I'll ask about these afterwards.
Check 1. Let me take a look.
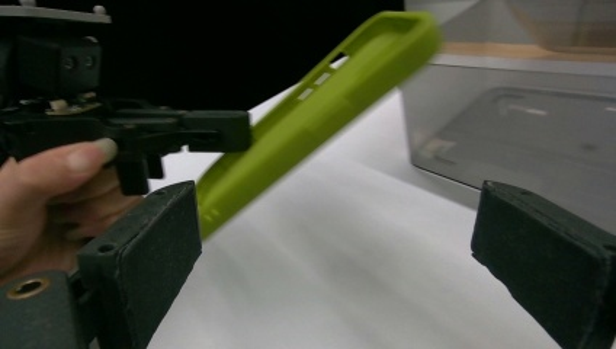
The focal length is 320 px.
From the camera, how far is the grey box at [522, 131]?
18.7 cm

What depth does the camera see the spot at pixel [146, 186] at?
20.0 cm

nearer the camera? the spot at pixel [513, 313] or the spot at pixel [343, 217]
the spot at pixel [513, 313]

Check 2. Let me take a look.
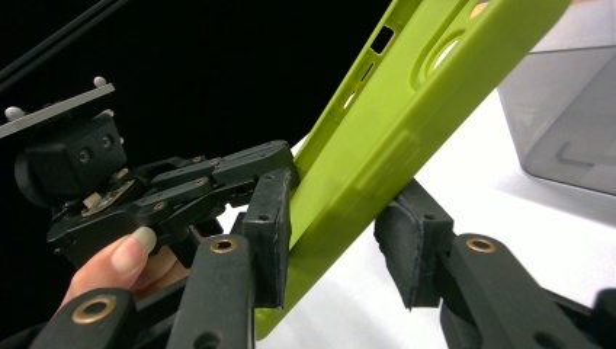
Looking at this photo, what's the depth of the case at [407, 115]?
8.1 cm

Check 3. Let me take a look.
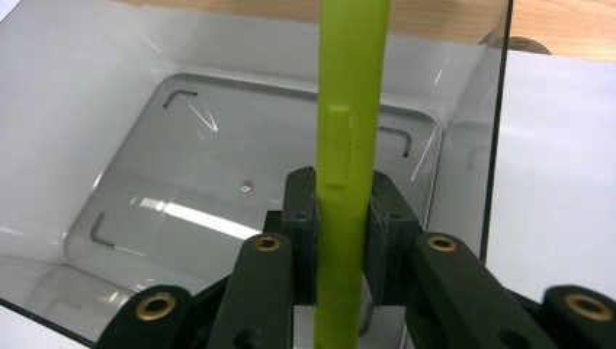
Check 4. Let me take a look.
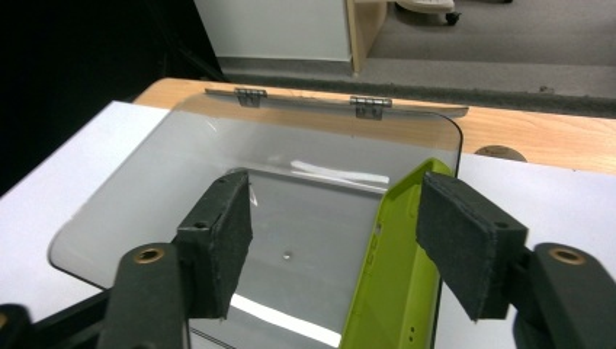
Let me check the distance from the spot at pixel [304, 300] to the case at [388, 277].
7.3 cm

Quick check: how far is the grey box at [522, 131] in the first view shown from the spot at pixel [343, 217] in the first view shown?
13.6 cm

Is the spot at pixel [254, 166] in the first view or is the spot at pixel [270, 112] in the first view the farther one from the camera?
the spot at pixel [270, 112] in the first view

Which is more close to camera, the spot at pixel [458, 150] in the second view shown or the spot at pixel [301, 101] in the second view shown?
the spot at pixel [458, 150] in the second view shown

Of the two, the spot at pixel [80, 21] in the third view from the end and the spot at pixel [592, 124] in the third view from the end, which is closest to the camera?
the spot at pixel [592, 124] in the third view from the end

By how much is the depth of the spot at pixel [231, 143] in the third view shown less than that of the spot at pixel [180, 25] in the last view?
109.5 cm

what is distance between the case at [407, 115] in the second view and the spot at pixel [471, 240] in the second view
3.5 cm

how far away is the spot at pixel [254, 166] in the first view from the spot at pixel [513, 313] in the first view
15.7 cm

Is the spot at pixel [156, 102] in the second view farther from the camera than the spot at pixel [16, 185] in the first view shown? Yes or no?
yes

